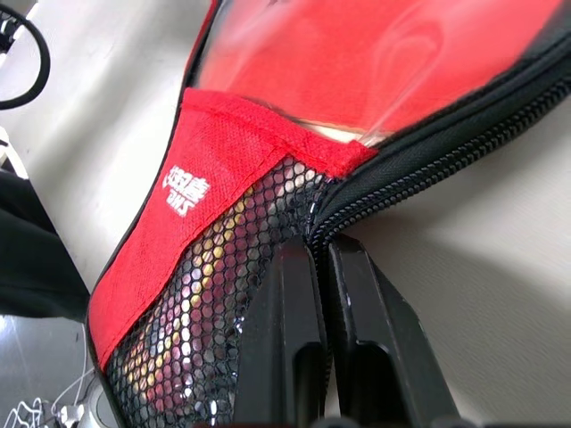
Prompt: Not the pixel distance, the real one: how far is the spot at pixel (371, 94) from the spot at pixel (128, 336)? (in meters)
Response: 0.116 metres

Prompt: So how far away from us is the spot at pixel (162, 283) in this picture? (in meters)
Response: 0.118 metres

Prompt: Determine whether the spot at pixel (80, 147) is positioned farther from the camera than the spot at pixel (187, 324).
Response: yes

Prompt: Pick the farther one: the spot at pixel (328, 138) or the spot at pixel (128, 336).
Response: the spot at pixel (128, 336)

